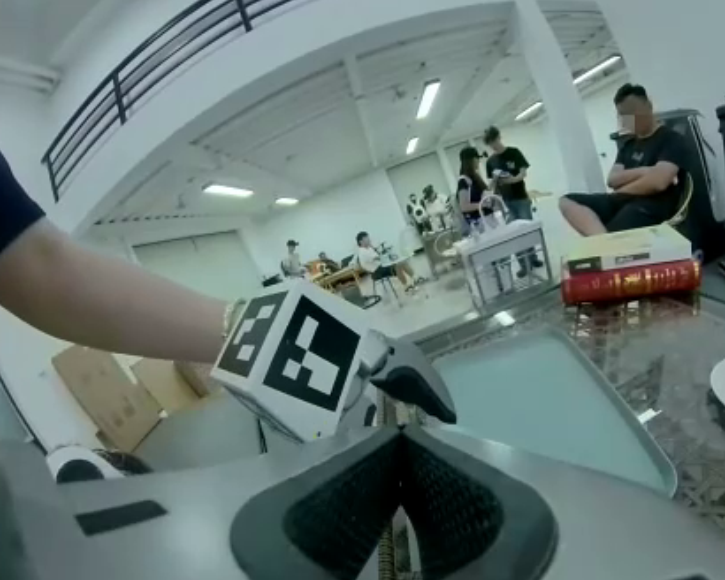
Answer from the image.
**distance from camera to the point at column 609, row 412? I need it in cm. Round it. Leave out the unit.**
21

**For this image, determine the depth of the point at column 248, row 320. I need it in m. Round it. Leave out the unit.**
0.16

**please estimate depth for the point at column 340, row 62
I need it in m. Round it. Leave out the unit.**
2.17

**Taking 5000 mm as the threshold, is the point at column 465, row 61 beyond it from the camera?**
Nope.

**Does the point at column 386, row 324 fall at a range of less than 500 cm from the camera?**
Yep.

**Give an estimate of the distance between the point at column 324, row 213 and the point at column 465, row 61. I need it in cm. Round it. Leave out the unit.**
361

